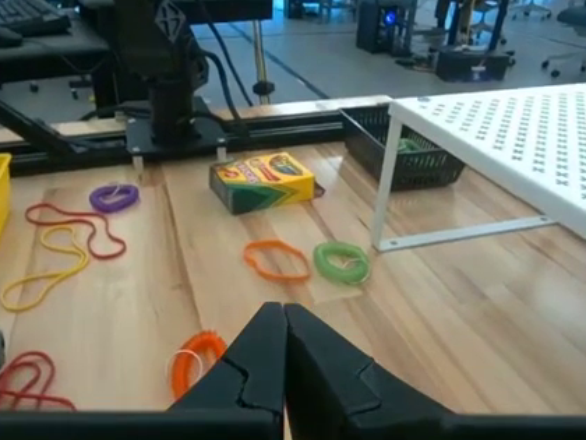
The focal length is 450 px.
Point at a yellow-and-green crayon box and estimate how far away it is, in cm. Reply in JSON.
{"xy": [257, 183], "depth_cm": 47.2}
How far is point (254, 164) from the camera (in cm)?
51.2
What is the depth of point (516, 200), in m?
0.496
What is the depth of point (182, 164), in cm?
57.7
